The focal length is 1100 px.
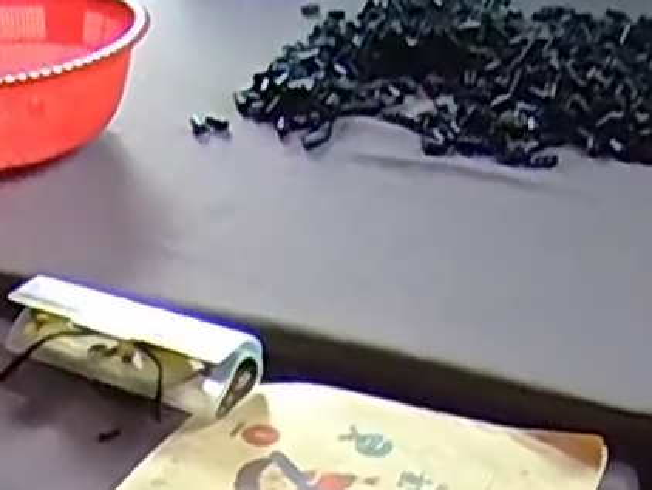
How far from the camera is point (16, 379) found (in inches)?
24.51

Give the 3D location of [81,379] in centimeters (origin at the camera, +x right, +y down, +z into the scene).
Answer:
(-13.6, 7.5, 61.0)

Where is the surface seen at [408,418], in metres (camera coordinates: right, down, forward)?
(0.042, 0.087, 0.548)

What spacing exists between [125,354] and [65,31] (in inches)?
16.68

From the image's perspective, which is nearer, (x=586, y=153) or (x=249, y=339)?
(x=249, y=339)

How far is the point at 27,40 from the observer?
948 mm

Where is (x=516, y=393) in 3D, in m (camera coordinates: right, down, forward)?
(0.099, 0.077, 0.564)

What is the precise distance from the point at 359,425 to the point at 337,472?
0.103 ft

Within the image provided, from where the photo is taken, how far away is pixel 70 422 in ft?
1.90

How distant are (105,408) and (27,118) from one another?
1.110ft

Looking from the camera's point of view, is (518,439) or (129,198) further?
(129,198)

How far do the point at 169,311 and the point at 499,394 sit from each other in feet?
0.61

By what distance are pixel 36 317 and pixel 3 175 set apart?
0.23 m

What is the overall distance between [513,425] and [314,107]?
40.3 cm

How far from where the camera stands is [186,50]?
40.46 inches

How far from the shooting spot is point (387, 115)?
0.89 m

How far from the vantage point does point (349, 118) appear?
0.90 metres

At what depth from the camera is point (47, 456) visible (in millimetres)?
552

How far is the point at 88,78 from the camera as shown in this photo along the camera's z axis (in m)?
0.87

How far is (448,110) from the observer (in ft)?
2.88
